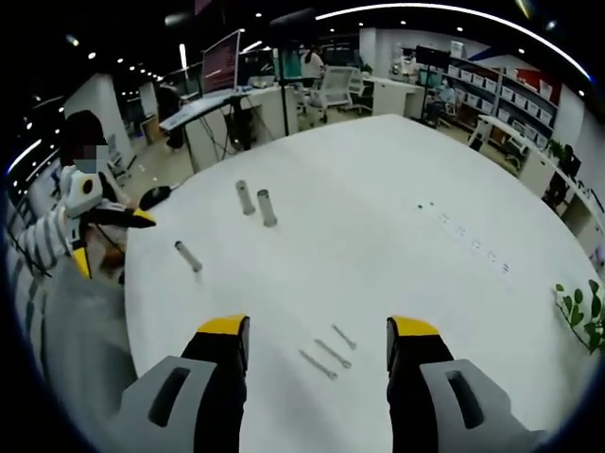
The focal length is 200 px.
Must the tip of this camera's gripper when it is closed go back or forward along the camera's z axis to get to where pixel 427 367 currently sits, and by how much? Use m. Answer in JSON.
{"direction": "back", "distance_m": 0.074}

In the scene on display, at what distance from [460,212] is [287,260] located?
36.2 cm

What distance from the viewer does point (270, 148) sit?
1.832 feet

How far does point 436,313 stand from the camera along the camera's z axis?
21.3 cm

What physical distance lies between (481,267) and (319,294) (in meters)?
0.28

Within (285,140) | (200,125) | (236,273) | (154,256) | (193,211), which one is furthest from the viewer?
(200,125)

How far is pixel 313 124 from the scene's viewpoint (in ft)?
8.39

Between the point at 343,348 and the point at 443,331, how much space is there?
134 mm

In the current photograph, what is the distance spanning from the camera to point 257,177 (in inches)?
17.72

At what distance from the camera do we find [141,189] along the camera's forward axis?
1.95m

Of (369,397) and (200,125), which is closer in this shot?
(369,397)

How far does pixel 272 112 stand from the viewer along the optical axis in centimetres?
176.9

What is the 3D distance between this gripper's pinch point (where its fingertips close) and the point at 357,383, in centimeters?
12.4

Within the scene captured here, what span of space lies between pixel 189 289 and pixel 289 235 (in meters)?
0.18

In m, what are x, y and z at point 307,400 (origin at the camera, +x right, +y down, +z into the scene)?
(-0.005, 0.183, 0.159)

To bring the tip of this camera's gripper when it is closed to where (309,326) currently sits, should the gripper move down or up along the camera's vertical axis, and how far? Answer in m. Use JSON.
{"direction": "down", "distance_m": 0.052}

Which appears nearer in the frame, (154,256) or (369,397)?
(369,397)

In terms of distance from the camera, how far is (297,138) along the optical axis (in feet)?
1.98

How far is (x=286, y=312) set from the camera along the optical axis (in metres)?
0.23

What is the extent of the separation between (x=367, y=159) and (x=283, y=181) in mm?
230

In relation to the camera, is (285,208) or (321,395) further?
(285,208)

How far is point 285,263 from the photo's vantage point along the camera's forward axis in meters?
0.29

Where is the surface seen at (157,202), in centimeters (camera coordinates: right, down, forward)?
(-41.9, -7.9, 42.2)

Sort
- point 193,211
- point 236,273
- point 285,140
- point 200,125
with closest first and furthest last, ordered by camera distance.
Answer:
1. point 236,273
2. point 193,211
3. point 285,140
4. point 200,125

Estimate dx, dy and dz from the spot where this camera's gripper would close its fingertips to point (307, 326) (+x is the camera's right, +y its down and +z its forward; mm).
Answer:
(-9, 52, 97)

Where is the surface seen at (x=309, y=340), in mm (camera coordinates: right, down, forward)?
(-3, 127, 210)

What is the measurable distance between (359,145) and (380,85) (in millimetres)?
2884
